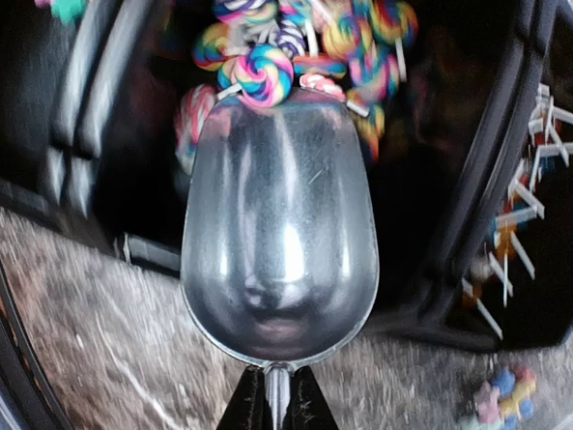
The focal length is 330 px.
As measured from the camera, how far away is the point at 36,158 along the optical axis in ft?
0.469

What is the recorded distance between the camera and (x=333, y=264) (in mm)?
98

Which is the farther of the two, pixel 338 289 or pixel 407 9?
pixel 407 9

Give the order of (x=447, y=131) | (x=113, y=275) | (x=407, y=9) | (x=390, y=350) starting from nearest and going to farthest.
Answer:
(x=447, y=131)
(x=407, y=9)
(x=113, y=275)
(x=390, y=350)

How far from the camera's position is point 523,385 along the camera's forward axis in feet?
0.678

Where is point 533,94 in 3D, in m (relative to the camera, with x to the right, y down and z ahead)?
(0.084, -0.040, 0.086)

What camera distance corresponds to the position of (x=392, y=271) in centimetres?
11.8

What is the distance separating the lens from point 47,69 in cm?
13.6

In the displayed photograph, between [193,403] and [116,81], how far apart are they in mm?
193

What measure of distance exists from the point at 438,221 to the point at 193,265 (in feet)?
0.255

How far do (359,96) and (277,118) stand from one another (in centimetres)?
4.3

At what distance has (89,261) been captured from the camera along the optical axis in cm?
16.0

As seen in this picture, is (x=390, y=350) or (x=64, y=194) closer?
(x=64, y=194)

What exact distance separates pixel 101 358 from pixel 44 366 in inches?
1.95

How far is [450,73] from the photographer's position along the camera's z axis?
0.108 m

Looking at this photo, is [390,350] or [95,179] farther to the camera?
[390,350]

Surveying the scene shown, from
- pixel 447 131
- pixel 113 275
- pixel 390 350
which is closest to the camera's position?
pixel 447 131

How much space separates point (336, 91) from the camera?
12.8cm

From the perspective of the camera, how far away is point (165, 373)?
17.9 centimetres

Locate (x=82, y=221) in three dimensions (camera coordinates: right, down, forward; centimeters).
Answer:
(-6.4, 0.2, 9.0)

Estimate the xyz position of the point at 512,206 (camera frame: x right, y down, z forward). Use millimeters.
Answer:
(154, -5, 189)

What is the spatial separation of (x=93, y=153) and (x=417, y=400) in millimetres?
263

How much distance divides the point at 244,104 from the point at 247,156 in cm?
2.4
